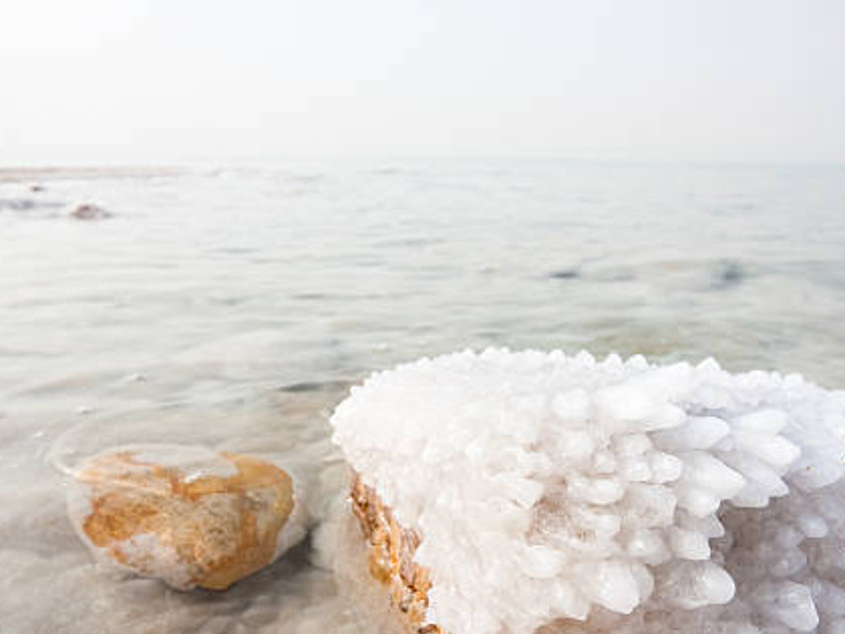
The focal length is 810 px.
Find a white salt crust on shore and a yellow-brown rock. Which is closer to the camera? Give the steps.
White salt crust on shore: at (670, 518), depth ≈ 41.3 cm
Yellow-brown rock: at (186, 512), depth ≈ 64.9 cm
Compare the depths: 41.3 < 64.9
Answer: white salt crust on shore
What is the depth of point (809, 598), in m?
0.429
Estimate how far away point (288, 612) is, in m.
0.601
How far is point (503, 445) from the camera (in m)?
0.443
